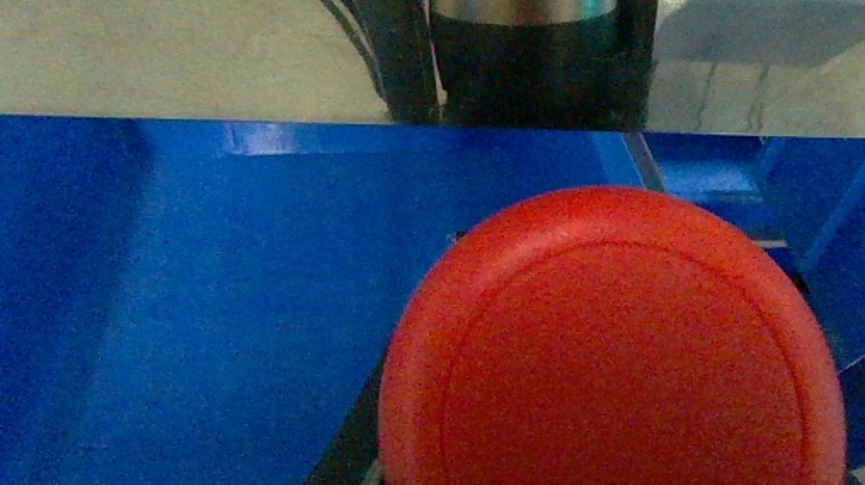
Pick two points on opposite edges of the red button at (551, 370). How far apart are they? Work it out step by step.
Physical span ≈ 4.1 cm
Edge pixels: (385, 370), (833, 370)
Span in pixels = 833 − 385 = 448 px
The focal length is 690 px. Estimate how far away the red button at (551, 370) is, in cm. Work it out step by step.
Depth = focal length × physical span / span in pixels = 690 × 4.1 / 448 = 6.3 cm
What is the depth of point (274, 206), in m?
0.562
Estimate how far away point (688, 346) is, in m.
0.061
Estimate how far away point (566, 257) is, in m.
0.061
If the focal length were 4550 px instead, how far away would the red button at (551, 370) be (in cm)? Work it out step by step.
Depth = focal length × physical span / span in pixels = 4550 × 4.1 / 448 = 41.6 cm
